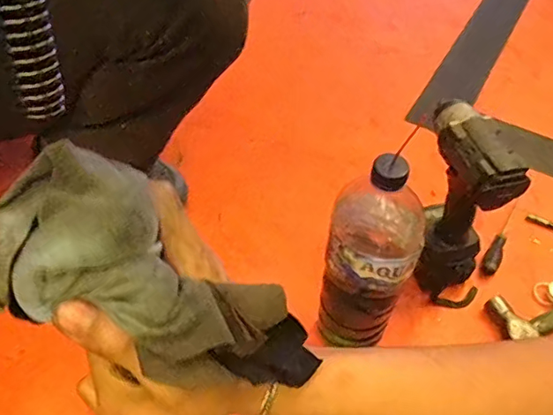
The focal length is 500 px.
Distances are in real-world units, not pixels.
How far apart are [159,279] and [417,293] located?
545 mm

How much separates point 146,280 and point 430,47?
1081 millimetres

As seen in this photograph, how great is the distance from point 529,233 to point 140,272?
0.745m

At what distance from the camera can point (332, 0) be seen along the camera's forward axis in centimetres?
125.1

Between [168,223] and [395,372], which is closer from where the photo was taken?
[168,223]

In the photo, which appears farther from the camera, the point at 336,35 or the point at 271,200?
the point at 336,35

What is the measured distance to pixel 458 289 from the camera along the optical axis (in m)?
0.705

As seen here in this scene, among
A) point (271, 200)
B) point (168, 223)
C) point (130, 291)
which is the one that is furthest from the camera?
point (271, 200)

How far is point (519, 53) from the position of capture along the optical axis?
3.675ft

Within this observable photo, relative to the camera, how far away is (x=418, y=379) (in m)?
0.272

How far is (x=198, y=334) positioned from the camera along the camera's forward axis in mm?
214

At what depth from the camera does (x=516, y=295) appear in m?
0.705

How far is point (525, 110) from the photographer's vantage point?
1.095 meters

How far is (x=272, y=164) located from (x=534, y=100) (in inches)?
24.63

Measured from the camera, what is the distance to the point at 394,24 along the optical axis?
118.0 centimetres

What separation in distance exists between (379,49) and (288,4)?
0.282m

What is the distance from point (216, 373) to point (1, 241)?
11.9 cm

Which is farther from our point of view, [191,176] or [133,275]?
[191,176]

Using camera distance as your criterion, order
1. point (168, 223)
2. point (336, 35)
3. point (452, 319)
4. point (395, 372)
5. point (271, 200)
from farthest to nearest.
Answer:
point (336, 35) > point (271, 200) > point (452, 319) > point (395, 372) > point (168, 223)

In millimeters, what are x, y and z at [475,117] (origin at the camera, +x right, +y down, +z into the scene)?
(228, -102, 563)

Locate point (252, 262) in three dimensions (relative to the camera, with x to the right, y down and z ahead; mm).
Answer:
(-36, 83, 759)

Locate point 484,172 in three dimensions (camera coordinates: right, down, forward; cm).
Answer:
(22.2, -3.7, 52.5)

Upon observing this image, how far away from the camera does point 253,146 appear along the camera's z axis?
0.897m
